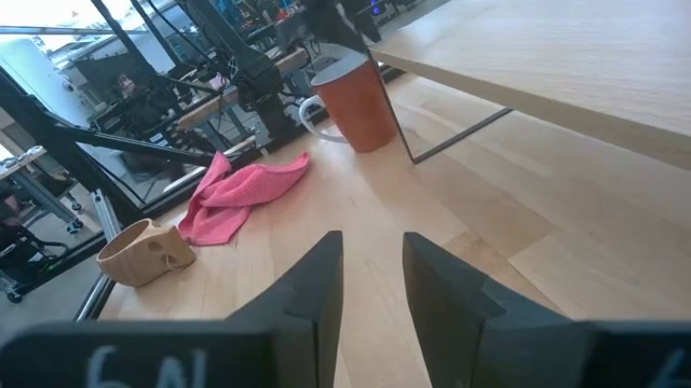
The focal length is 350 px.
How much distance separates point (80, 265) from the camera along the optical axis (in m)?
0.74

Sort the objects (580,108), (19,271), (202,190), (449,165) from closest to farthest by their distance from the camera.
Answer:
1. (580,108)
2. (449,165)
3. (202,190)
4. (19,271)

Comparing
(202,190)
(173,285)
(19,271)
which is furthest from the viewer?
(19,271)

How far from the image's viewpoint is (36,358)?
0.04 meters

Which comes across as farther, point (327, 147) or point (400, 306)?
point (327, 147)

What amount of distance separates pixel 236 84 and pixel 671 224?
2.157ft

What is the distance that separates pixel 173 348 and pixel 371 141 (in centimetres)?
49.6

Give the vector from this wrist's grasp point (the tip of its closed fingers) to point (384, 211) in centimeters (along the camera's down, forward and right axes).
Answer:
(-0.1, 27.9, 3.3)

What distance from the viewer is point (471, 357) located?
0.206 ft

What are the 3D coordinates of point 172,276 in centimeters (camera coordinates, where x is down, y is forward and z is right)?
(11.5, 49.7, -24.6)

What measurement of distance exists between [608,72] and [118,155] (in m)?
0.80

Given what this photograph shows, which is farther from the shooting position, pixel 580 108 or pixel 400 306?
pixel 400 306

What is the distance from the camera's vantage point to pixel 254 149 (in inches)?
28.73

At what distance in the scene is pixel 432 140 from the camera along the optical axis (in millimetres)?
467

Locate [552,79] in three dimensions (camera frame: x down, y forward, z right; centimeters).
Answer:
(-5.1, 15.2, 9.0)

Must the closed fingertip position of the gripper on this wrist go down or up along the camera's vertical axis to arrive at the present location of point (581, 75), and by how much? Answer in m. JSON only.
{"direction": "up", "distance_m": 0.068}

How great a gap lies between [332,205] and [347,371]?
23.1 centimetres

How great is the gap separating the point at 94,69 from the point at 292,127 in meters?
2.55

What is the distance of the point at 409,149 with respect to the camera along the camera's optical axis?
478 millimetres

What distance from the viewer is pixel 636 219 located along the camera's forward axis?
243 millimetres

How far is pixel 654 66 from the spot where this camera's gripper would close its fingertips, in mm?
121

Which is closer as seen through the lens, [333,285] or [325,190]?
[333,285]

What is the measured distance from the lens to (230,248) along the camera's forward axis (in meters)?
0.48

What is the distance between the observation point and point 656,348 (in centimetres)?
3.6

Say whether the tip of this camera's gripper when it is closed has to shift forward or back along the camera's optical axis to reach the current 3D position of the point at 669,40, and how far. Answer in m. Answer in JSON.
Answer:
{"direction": "forward", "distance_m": 0.024}

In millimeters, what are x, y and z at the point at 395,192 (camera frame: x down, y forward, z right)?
(-4, 408, 58)

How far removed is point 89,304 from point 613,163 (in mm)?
689
